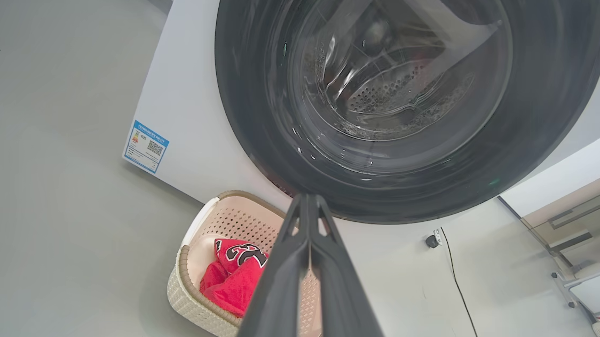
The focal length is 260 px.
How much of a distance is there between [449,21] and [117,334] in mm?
607

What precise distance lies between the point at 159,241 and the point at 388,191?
0.394m

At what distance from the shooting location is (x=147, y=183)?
474 mm

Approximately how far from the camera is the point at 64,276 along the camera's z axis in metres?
0.333

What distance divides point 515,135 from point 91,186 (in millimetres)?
620

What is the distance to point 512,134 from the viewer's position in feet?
1.125

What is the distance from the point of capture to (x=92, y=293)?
0.346m

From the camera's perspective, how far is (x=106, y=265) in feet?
1.222

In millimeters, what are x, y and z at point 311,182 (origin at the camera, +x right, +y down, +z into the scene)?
(20, 24, 440)

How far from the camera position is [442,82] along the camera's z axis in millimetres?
381

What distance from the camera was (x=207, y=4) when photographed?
33.3 cm

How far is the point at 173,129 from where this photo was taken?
45.4cm

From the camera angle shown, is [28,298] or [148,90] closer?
[28,298]

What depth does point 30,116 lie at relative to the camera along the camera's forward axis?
14.90 inches

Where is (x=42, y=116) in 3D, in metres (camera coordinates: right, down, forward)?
(-0.392, -0.080, 0.392)

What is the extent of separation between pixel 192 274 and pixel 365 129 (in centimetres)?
38.7

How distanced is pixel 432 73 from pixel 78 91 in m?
0.582

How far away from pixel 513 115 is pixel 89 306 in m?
0.619

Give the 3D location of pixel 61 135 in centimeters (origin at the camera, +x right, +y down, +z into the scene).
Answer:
(-36.9, -5.1, 40.1)
